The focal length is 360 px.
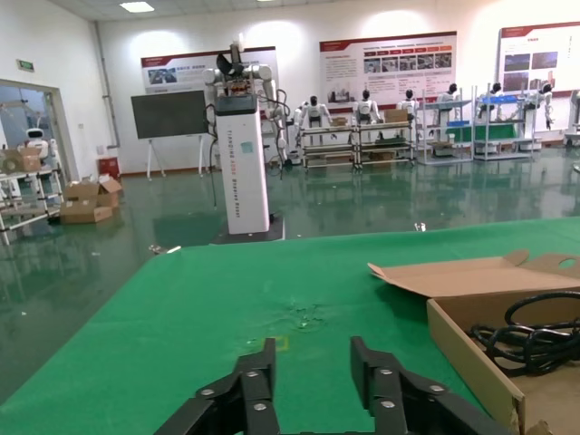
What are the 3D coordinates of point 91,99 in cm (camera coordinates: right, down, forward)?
(-352.2, -209.9, 634.7)

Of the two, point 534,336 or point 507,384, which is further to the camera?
point 534,336

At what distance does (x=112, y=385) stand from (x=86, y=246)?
11.724 ft

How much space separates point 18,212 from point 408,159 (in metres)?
5.629

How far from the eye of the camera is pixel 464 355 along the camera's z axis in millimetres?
388

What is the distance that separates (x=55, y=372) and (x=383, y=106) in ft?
22.152

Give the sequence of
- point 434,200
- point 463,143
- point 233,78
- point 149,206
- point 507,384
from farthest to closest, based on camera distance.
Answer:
1. point 463,143
2. point 149,206
3. point 434,200
4. point 233,78
5. point 507,384

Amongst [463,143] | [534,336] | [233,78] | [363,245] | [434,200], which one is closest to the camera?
[534,336]

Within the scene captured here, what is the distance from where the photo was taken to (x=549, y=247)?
2.509 feet

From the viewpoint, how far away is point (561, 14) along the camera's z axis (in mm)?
5963

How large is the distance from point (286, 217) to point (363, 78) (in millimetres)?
3936

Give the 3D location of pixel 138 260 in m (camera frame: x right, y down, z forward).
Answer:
(-1.312, 0.393, 3.113)

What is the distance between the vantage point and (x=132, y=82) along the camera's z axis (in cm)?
656.1

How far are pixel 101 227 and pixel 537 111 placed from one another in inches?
275.26

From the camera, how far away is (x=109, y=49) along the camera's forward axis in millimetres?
6467

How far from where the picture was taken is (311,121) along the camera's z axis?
5.986m

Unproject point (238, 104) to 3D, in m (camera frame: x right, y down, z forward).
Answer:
(-0.382, -0.870, 2.784)

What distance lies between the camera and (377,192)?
4.303 metres

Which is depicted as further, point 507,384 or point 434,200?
point 434,200

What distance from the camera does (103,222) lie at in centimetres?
424.5

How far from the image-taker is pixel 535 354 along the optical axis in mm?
413

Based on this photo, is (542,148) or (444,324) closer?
(444,324)

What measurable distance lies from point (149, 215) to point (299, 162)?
2.769m
